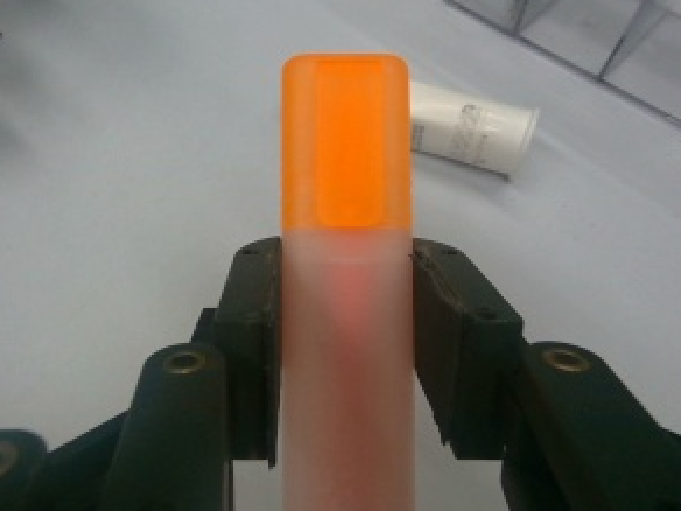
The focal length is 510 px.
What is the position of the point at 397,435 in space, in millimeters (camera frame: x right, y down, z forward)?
(9, 30, 87)

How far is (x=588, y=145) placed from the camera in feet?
0.68

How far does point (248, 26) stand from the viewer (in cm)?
24.1

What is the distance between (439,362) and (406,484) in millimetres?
25

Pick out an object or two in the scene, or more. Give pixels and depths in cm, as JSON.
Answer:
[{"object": "orange cap", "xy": [346, 166], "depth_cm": 8.5}]

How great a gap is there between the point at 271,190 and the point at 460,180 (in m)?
0.07

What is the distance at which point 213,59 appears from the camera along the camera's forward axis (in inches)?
9.12

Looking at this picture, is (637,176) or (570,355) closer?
(570,355)

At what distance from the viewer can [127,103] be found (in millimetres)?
221

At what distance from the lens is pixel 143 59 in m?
0.23

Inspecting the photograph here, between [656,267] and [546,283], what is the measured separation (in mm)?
38

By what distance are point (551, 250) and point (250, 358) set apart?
146 millimetres

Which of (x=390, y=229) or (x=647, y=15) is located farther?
(x=647, y=15)

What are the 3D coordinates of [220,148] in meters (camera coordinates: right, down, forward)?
(-0.050, -0.045, 0.209)

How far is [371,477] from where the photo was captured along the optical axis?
0.09 metres

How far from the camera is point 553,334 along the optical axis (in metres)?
0.17

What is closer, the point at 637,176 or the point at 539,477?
the point at 539,477

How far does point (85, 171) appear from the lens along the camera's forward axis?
20.4 cm
